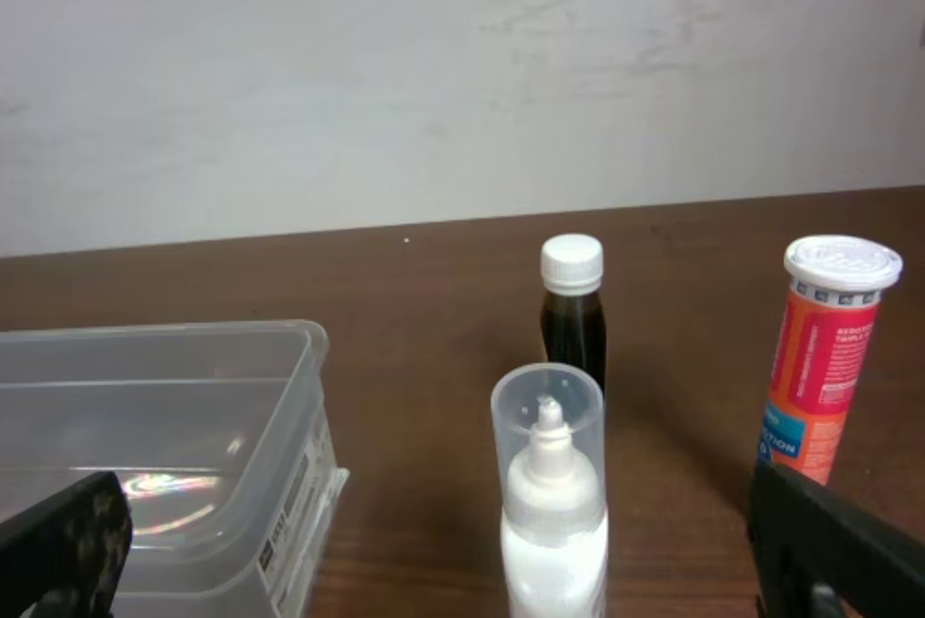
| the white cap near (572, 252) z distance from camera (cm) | 29 |
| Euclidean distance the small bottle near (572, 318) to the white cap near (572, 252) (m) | 0.03 |
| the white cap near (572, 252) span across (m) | 0.03 |
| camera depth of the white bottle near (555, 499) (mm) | 154 |
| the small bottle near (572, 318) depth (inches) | 12 |
